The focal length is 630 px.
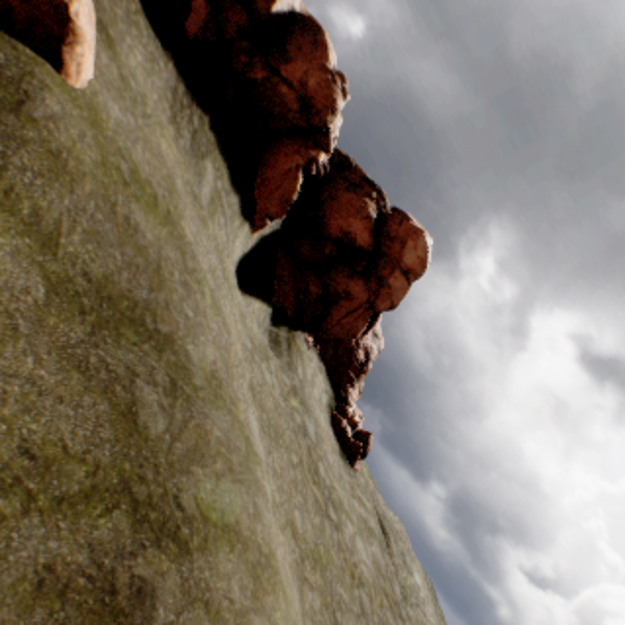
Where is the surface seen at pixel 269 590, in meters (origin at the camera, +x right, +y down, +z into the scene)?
(-0.87, 6.03, 13.53)

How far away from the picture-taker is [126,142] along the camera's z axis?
14.7 meters

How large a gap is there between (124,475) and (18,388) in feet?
7.36

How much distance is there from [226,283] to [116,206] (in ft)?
21.5

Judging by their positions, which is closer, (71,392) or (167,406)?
(71,392)

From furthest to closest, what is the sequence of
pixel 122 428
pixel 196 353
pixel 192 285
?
pixel 192 285 → pixel 196 353 → pixel 122 428

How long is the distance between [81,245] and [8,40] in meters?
3.46

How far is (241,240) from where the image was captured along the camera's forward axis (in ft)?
75.8

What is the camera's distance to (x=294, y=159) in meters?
23.5

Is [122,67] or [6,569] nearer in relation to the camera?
[6,569]

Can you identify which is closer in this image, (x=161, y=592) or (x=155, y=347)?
(x=161, y=592)

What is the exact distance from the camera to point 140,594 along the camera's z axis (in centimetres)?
1001

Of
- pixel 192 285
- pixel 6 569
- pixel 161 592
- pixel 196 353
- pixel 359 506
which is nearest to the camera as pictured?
pixel 6 569

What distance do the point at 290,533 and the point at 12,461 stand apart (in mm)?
11103

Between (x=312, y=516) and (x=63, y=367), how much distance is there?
515 inches

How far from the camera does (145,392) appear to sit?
1231cm

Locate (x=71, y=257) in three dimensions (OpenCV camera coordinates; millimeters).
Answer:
(-3976, -877, 11753)

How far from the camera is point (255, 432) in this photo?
54.4ft

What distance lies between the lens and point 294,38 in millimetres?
23668

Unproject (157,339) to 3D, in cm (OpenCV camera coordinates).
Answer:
(-294, 60, 1320)

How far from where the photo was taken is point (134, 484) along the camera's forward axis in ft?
36.6

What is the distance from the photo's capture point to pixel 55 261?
11385mm

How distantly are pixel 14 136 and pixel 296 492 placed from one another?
547 inches
